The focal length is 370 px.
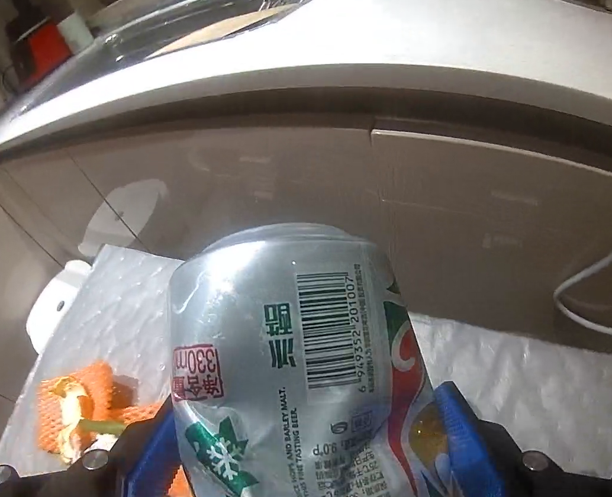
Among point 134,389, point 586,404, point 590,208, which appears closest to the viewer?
point 586,404

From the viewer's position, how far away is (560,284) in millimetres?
292

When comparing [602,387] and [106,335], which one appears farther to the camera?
[106,335]

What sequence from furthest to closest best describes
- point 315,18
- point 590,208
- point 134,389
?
point 315,18
point 134,389
point 590,208

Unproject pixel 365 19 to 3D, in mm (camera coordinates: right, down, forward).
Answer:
(53, -215, 288)

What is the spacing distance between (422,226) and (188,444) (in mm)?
293

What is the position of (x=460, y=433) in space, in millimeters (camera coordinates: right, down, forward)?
(42, 49, 83)

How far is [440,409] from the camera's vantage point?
0.092 meters

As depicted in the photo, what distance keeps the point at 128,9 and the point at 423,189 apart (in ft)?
3.625

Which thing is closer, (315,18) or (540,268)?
(540,268)

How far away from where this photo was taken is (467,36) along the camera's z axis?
23.1 cm

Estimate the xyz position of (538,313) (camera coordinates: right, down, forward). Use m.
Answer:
(0.256, 0.065, 0.338)

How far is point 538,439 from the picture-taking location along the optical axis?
0.183 m

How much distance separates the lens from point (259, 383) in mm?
73

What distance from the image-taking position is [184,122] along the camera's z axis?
339 millimetres

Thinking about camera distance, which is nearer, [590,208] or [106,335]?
[590,208]

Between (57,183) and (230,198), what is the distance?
0.423m

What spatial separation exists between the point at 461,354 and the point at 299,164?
212 mm

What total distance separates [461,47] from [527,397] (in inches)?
10.00

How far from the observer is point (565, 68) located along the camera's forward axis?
18.3 cm

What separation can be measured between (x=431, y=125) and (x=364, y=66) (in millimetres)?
65

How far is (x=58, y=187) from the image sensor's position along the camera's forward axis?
584 millimetres

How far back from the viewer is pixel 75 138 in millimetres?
426
